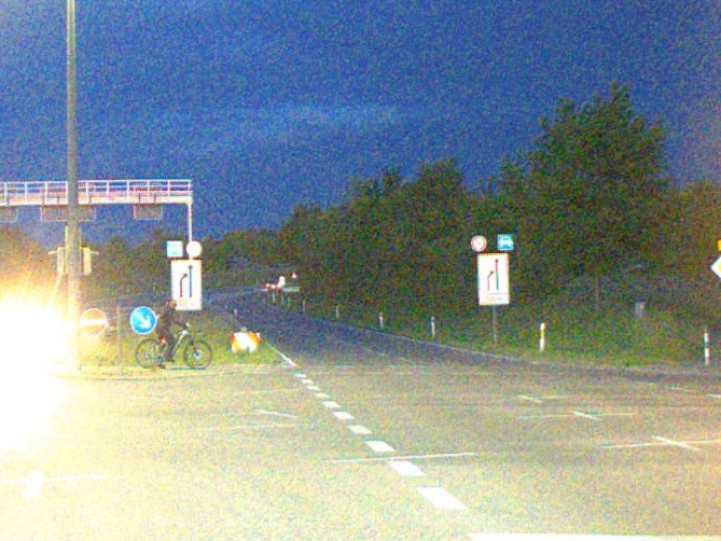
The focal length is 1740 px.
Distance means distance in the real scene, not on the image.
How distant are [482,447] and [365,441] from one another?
5.03 ft

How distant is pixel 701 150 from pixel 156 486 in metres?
31.6

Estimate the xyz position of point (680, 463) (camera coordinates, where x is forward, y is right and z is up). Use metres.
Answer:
(18.55, 3.36, -1.95)

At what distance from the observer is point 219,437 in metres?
21.8

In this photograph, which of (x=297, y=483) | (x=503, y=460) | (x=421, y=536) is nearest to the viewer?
(x=421, y=536)

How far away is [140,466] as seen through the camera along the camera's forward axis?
17.6 meters

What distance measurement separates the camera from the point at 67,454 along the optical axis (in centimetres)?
1899

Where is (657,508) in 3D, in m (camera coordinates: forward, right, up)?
(14.27, 2.41, -1.85)

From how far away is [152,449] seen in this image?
19.9 metres

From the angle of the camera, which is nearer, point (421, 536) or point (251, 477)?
point (421, 536)

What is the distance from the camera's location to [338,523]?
12784mm

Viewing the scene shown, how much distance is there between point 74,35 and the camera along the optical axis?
42116 mm

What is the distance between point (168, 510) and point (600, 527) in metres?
3.39

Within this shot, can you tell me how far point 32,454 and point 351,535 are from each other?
24.9 feet

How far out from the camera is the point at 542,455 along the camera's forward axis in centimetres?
1950

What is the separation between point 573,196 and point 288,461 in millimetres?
54849

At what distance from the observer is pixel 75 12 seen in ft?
138

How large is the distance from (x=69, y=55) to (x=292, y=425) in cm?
1987

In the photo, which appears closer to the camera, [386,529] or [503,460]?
[386,529]

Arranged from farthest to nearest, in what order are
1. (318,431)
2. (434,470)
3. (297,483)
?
(318,431) > (434,470) > (297,483)

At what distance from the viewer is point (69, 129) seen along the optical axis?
4185cm

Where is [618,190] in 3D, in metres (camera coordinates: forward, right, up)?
(68.81, 10.04, 2.97)

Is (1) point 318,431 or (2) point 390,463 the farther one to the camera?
(1) point 318,431
